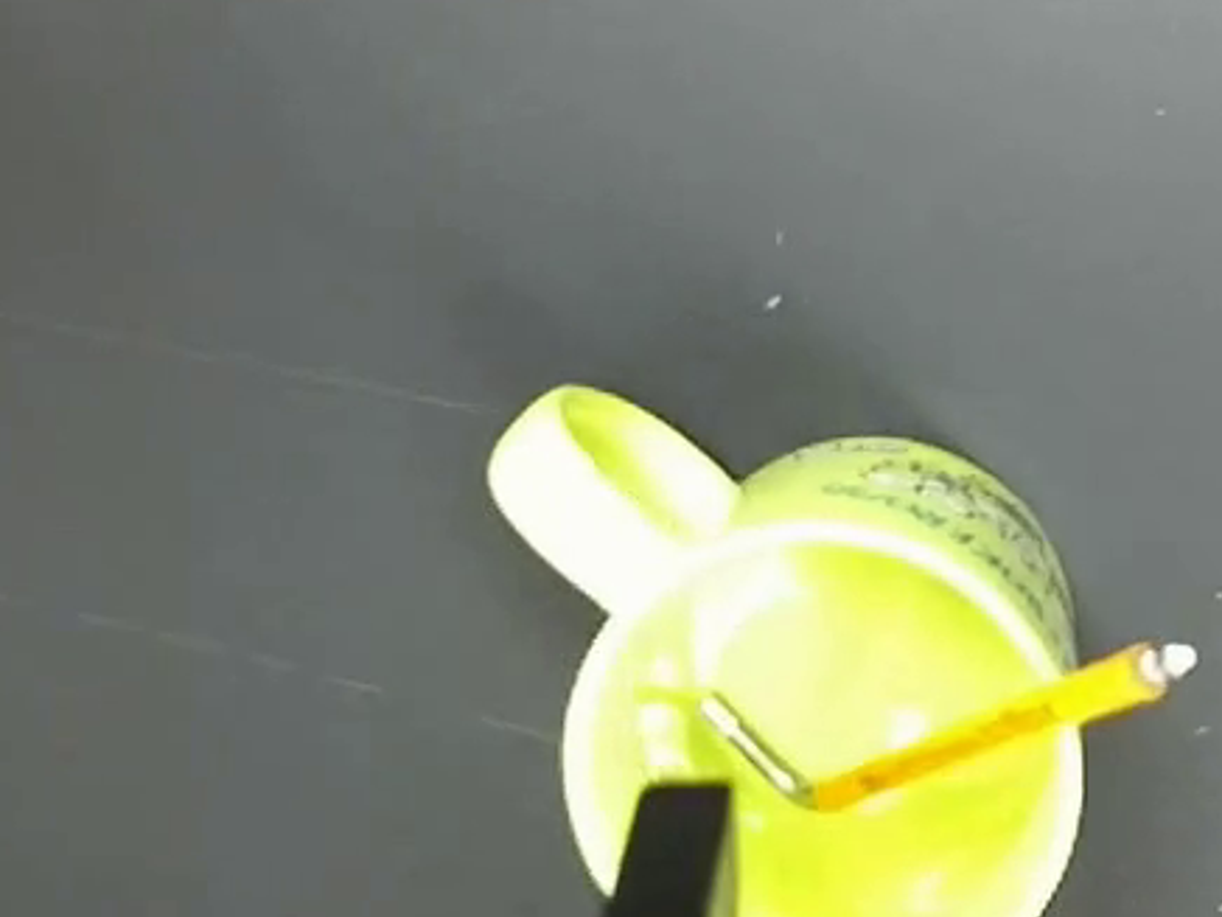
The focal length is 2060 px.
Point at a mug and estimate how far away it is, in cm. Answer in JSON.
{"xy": [884, 629], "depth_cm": 41.0}
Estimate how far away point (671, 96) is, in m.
0.408
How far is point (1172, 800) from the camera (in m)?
0.437
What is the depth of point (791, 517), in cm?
33.5
